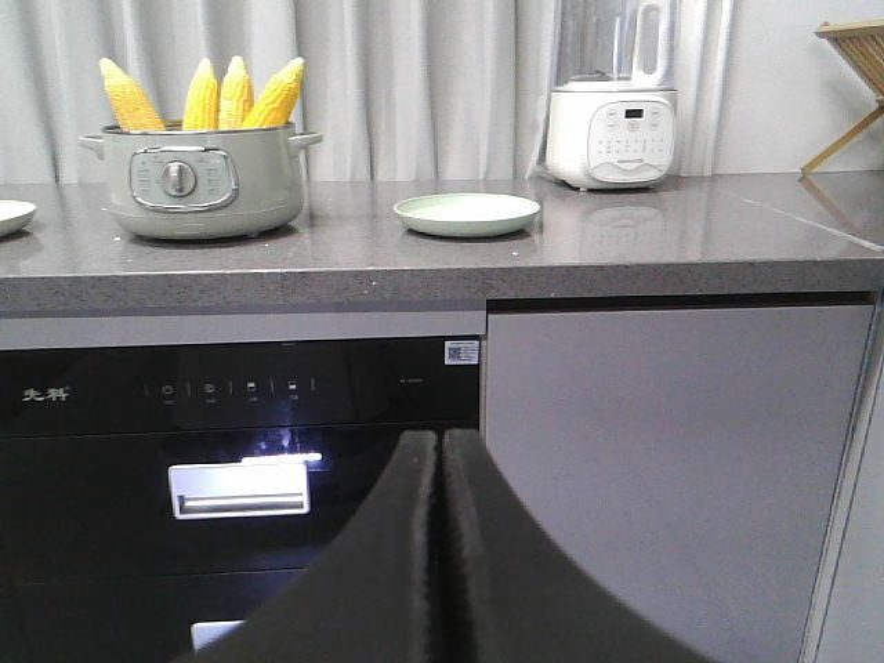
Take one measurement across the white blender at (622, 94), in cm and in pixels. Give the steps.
True span ~ 20.5 cm
Opposite edges: (551, 94), (676, 94)
Span in the image = 676 - 551 = 125 px
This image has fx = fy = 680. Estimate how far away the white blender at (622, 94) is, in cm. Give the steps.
Distance = focal length * true span / span in the image = 680 * 20.5 / 125 = 111.5 cm
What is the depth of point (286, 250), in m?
0.814
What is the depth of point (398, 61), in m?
1.275
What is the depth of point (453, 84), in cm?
130.1
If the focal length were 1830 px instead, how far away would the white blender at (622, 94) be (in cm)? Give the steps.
Distance = focal length * true span / span in the image = 1830 * 20.5 / 125 = 300.1 cm
